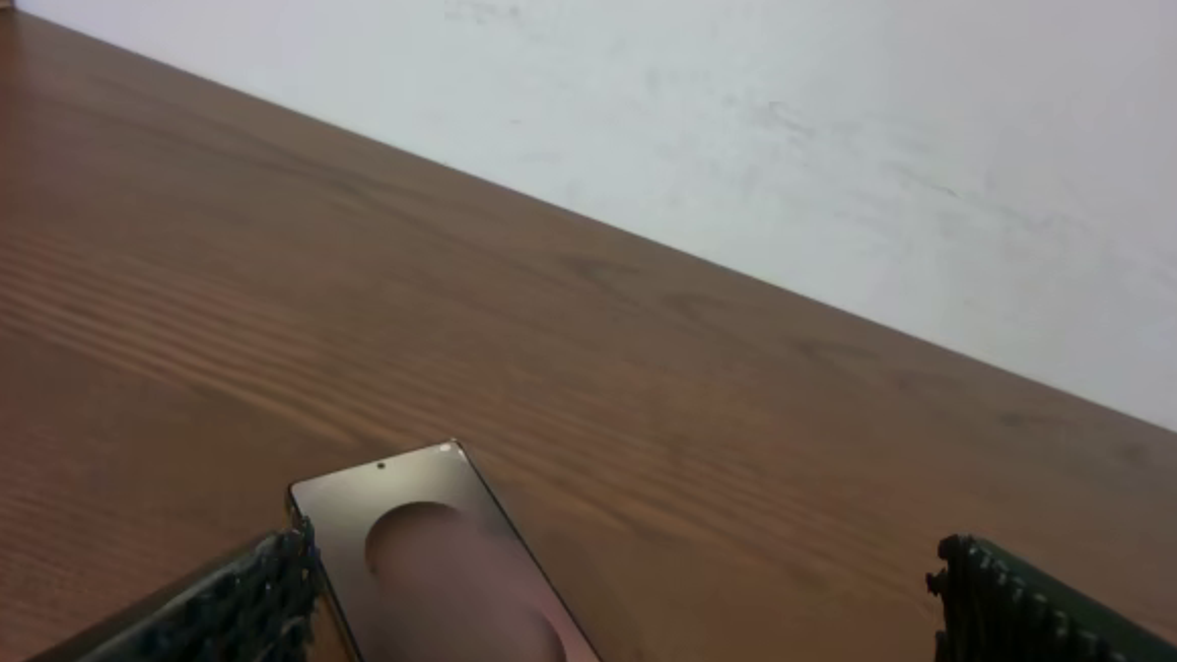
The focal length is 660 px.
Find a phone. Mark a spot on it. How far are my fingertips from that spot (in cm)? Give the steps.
Where the fingertips would meet: at (638, 571), depth ≈ 9.5 cm
Phone: at (461, 632), depth ≈ 24.4 cm
Ahead = object depth - fingertip depth = 24.4 - 9.5 = 14.9 cm
Right of the fingertips ≈ -6.7 cm
Down from the fingertips ≈ 7.6 cm
Distance = √(ahead² + right² + down²) = √(14.9² + (-6.7)² + 7.6²) = 18.0 cm
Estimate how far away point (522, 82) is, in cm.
55.3
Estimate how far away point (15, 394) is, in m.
0.265
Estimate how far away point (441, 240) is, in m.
0.484
